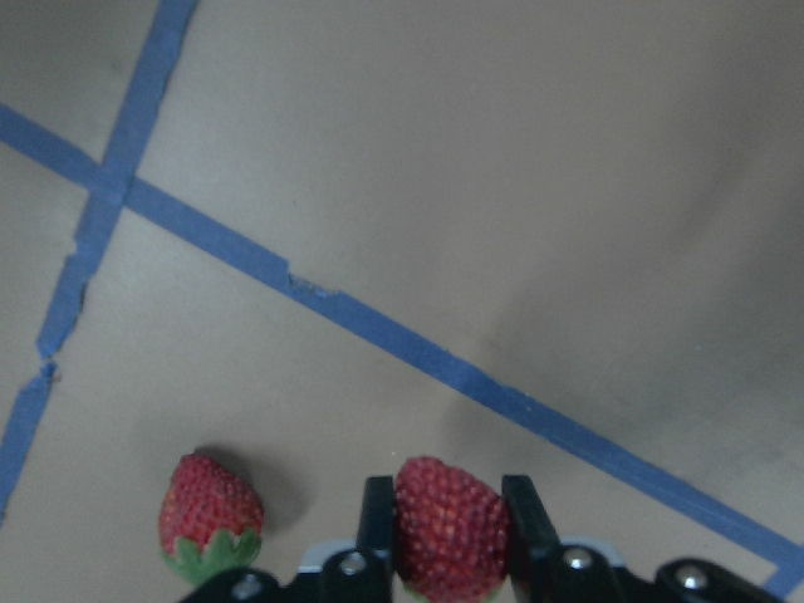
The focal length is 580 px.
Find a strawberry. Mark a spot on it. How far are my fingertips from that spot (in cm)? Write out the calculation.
Where the fingertips would meet: pixel (448, 514), depth ~ 16.0 cm
Strawberry: pixel (454, 520), depth ~ 12.8 cm
Forward = object depth - fingertip depth = 12.8 - 16.0 = -3.2 cm
Right of the fingertips ~ -0.1 cm
Down from the fingertips ~ -1.0 cm
Straight-line distance = sqrt(forward**2 + right**2 + down**2) = sqrt((-3.2)**2 + (-0.1)**2 + (-1.0)**2) = 3.4 cm
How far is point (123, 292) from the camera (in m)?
0.175
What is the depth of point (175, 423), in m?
0.188
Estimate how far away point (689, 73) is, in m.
0.144
